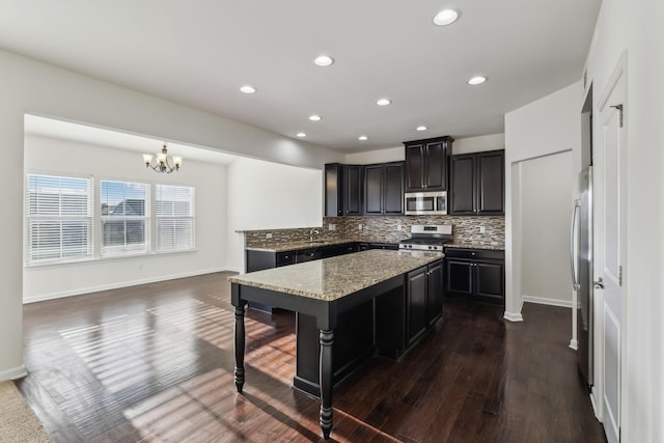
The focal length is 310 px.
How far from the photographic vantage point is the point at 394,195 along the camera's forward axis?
5992 millimetres

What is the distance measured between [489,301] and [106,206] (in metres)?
6.99

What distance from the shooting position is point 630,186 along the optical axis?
1401 millimetres

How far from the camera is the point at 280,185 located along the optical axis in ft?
24.0

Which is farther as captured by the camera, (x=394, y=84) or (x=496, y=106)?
(x=496, y=106)

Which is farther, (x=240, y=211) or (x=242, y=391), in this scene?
(x=240, y=211)

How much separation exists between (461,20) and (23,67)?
3.55 m

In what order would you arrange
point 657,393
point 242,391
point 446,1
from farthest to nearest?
point 242,391
point 446,1
point 657,393

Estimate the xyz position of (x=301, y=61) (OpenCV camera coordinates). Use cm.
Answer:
(-27, -140, 276)

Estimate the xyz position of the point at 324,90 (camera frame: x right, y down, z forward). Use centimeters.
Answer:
(-8, -142, 343)

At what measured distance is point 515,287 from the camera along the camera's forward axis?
4.16 m

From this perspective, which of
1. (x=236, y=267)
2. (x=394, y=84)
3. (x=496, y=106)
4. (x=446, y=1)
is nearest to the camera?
(x=446, y=1)

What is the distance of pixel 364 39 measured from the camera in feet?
7.89

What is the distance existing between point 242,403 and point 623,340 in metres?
2.32

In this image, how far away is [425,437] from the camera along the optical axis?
6.34 ft

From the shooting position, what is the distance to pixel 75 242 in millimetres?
5684

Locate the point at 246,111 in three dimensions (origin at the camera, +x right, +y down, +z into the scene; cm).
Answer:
(-110, -141, 404)

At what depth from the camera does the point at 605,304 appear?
197cm

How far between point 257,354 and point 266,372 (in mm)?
416

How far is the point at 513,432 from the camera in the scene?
6.48ft

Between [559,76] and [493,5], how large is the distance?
158 cm

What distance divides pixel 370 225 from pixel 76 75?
16.9 ft

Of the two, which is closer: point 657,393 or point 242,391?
point 657,393
